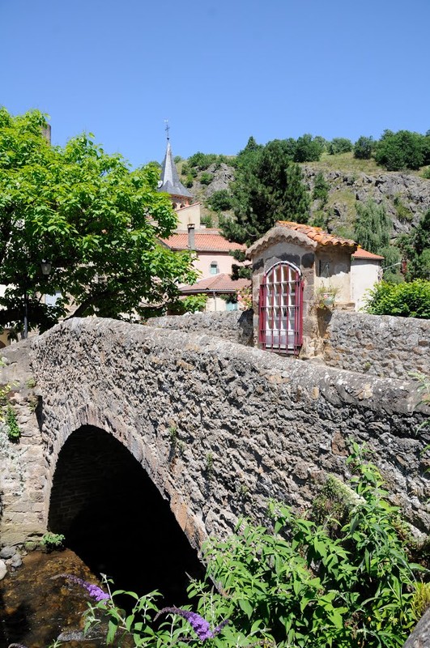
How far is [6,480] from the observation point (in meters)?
9.35

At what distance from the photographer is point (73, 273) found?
13430 mm

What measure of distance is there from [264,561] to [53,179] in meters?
11.3

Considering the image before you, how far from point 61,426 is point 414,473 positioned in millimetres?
6688

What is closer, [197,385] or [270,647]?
[270,647]

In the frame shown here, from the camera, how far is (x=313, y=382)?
355 cm

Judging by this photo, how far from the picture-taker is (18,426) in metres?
9.34

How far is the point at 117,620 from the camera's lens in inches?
110

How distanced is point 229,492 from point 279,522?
1221 mm

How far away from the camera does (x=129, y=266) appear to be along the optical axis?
13578 millimetres

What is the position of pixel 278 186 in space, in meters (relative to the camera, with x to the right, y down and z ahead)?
(2.77, -5.95, 22.17)

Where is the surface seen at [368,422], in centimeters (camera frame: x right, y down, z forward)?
(94, 60, 313)

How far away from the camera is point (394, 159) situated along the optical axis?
242 ft

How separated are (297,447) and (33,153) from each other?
1227 centimetres

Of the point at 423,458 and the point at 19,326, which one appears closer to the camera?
the point at 423,458

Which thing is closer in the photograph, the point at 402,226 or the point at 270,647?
the point at 270,647

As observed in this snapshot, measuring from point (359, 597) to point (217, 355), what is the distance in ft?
7.22

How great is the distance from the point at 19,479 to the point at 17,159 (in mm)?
8220

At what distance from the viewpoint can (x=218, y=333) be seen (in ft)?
30.6

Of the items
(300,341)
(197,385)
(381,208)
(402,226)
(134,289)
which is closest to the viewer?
(197,385)

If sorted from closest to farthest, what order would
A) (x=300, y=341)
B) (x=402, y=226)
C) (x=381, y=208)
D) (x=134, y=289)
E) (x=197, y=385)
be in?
(x=197, y=385), (x=300, y=341), (x=134, y=289), (x=381, y=208), (x=402, y=226)

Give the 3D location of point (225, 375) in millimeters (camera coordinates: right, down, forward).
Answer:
(91, 442, 4402)

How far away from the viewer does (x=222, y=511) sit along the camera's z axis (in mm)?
4527
